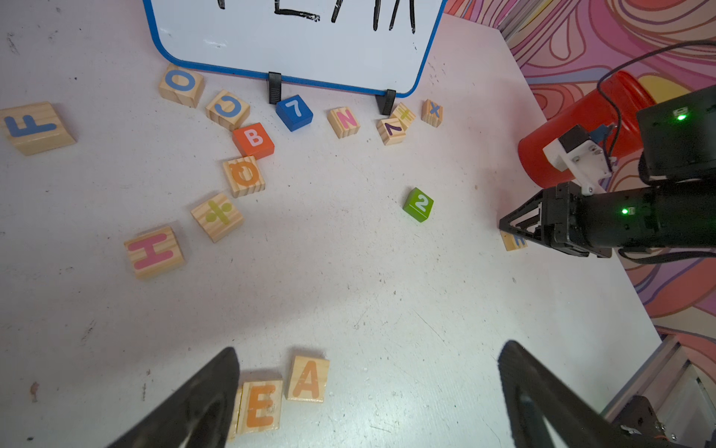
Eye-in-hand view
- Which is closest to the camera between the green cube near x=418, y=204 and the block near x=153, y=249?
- The block.
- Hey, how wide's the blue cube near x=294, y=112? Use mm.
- 32 millimetres.
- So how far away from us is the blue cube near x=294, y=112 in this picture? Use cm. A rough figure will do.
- 28 centimetres.
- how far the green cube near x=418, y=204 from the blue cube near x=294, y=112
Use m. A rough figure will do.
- 0.17 metres.
